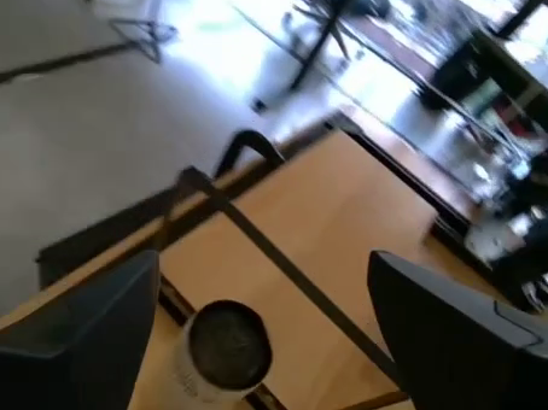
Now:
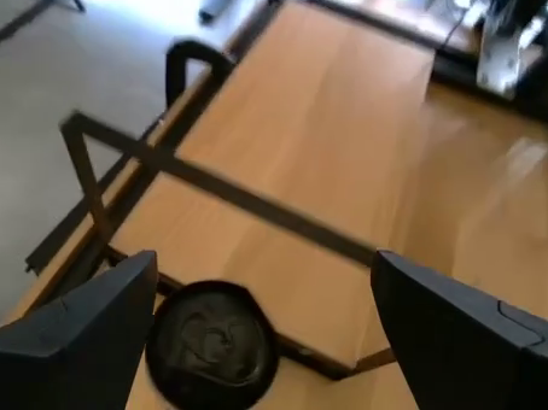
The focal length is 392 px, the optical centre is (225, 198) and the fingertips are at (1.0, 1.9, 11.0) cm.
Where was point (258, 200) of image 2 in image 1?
[285, 259]
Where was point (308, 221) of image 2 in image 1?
[315, 287]
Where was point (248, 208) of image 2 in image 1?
[275, 261]
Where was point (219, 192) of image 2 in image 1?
[258, 243]
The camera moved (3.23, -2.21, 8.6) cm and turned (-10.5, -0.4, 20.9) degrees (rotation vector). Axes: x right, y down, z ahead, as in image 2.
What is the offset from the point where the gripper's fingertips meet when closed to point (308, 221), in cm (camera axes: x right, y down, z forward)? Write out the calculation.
In image 1: (315, 287)
Lens distortion: small
Without the rotation = (315, 287) rotated by (10.5, 0.4, -20.9) degrees = (329, 178)
Disparity in y = 178 - 221 = -43 px
Pixels from centre = 178 - 198 = -20 px
Depth = (focal length × move down - pixels from centre × move ahead) / disparity = (392 × (-2.21) - (-20) × 8.6) / (-43) = (-866.32 - (-172)) / (-43) = -694.32 / (-43) = 16.1 cm
Right of the camera = (x - centre x) × depth / focal length = (308 - 225) × 16.1 / 392 = 3.4 cm
Down from the camera = (y - centre y) × depth / focal length = (221 - 198) × 16.1 / 392 = 0.9 cm
From the fingertips = (right, down, depth) - fingertips = (3.4, 0.9, 16.1) - (1.0, 1.9, 11.0) = (2.4, -1.0, 5.1) cm
Would the fingertips close on that exact spot? no
